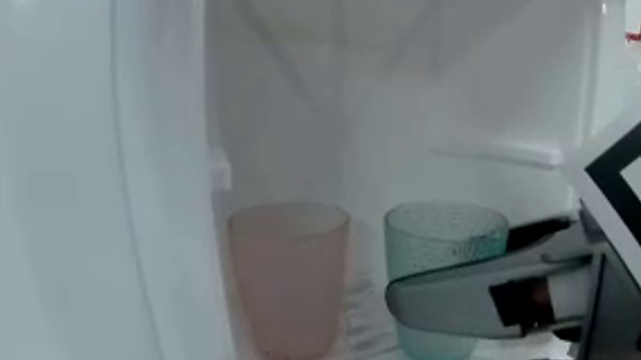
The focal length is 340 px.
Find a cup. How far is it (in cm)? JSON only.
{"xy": [289, 248], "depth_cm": 19.0}
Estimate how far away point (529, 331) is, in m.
0.131
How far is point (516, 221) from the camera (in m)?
0.276
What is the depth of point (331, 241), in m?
0.204
